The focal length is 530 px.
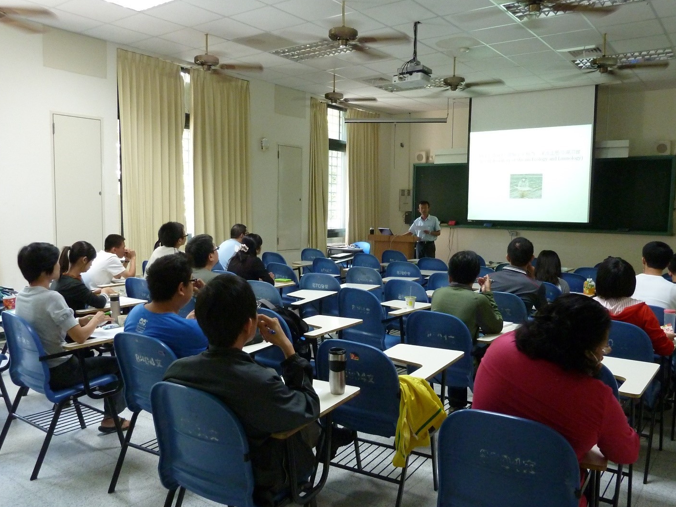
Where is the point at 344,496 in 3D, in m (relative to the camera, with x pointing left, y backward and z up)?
(-0.04, -2.68, -1.25)

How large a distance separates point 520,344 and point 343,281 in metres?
5.47

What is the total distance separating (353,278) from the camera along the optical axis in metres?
5.73

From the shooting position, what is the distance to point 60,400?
2850 mm

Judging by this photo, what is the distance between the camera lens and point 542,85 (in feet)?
28.4

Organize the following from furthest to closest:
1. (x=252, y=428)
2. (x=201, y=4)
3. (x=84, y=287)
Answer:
(x=201, y=4) > (x=84, y=287) > (x=252, y=428)

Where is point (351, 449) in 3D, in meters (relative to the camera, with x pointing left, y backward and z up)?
(-0.08, -3.14, -1.18)

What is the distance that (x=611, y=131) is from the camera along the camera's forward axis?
9.14 meters

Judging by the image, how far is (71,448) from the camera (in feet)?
10.5

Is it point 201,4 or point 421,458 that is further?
point 201,4

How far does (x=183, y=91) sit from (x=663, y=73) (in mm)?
6905

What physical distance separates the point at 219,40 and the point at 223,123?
1.55 metres

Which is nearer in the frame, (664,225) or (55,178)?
(55,178)

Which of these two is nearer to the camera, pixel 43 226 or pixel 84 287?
pixel 84 287

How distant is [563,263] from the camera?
31.7 feet

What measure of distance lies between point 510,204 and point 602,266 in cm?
637

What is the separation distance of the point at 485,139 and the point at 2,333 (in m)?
7.85

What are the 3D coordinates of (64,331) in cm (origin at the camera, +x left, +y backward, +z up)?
(154, -296, -44)

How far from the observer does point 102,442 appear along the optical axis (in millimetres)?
3271

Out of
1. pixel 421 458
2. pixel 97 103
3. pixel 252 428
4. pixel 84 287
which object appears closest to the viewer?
pixel 252 428

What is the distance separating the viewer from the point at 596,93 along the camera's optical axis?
8.42 meters

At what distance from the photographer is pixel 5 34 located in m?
5.66

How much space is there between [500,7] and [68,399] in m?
5.21
